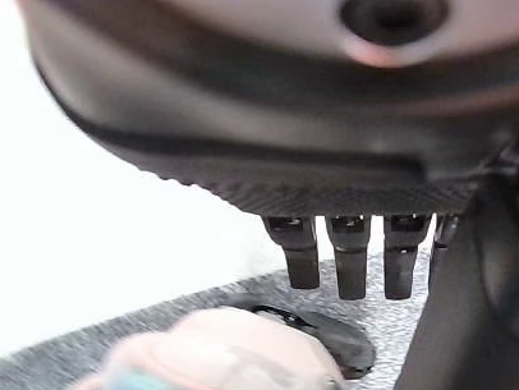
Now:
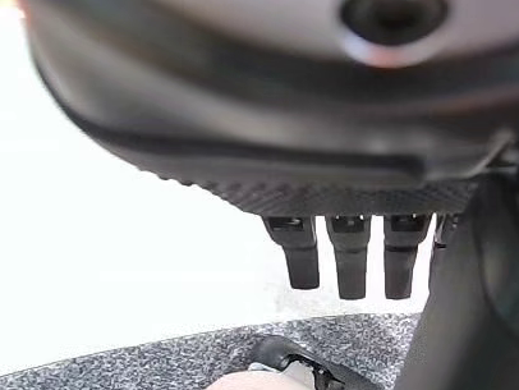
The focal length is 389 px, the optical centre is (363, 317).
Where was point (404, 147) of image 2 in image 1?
on the gripper
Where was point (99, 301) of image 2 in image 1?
[44, 284]
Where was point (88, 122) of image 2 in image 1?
on the gripper
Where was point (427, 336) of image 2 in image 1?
on the gripper
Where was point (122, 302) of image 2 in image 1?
[68, 282]
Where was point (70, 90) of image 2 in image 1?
on the gripper
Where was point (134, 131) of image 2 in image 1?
on the gripper
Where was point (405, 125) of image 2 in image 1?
on the gripper
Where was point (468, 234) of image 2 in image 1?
on the gripper
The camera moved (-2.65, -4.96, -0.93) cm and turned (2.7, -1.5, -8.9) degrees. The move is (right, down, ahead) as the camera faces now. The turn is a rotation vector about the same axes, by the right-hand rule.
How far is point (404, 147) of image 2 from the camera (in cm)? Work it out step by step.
Same point in image 1: it moves with the camera, so can't triangulate
Estimated depth ≈ 5.5 cm
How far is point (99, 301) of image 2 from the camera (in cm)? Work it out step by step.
Same point in image 1: (44, 284)
Lens distortion: small
Without the rotation = (44, 284) rotated by (-2.7, 1.5, 8.9) degrees = (70, 256)
Parallax in y = 256 − 301 = -45 px
Pixels from centre = 256 − 317 = -61 px
Depth = (focal length × move down − pixels from centre × move ahead) ÷ parallax = (389 × (-4.96) − (-61) × (-0.93)) ÷ (-45) = (-1929.44 − 56.73) ÷ (-45) = -1986.17 ÷ (-45) = 44.1 cm
